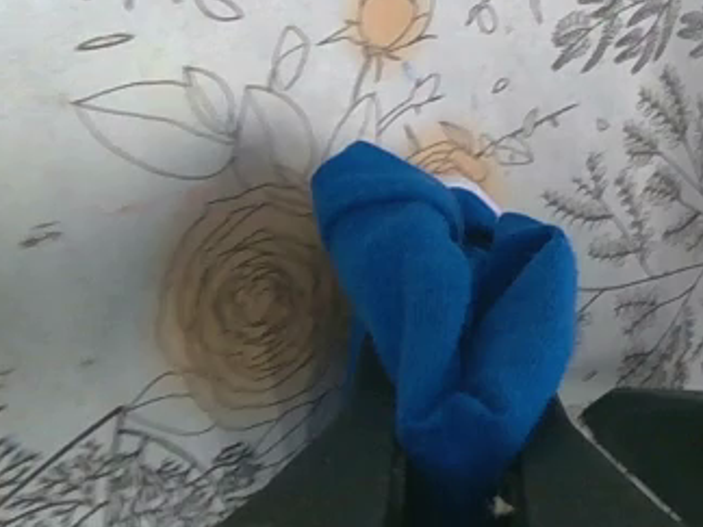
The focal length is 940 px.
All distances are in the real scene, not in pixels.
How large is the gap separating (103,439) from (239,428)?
24 mm

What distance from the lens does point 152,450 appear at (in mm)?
150

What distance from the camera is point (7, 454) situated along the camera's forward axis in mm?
136

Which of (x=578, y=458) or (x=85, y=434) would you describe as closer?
(x=578, y=458)

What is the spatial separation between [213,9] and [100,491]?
0.243ft

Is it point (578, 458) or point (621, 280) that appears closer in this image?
point (578, 458)

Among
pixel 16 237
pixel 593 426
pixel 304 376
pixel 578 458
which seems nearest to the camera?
pixel 578 458

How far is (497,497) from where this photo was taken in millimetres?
96

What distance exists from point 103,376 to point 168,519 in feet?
0.091

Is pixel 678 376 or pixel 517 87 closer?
pixel 517 87

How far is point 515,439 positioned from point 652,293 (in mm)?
145

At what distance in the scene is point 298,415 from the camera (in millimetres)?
167

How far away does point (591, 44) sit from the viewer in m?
0.200

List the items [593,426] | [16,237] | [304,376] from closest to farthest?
[16,237]
[304,376]
[593,426]

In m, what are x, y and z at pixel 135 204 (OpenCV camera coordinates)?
(-0.031, -0.009, 0.141)

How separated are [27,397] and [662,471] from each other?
13.6 centimetres

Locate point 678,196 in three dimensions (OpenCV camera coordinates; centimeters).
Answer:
(8.5, -1.7, 23.2)

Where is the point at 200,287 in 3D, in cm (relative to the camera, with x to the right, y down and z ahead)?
(-2.3, 0.4, 15.1)

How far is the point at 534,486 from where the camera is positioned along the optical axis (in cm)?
8.9

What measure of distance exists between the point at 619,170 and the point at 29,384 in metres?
0.139

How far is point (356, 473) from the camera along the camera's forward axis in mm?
94

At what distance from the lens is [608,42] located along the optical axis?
0.669ft

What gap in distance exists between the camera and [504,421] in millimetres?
99
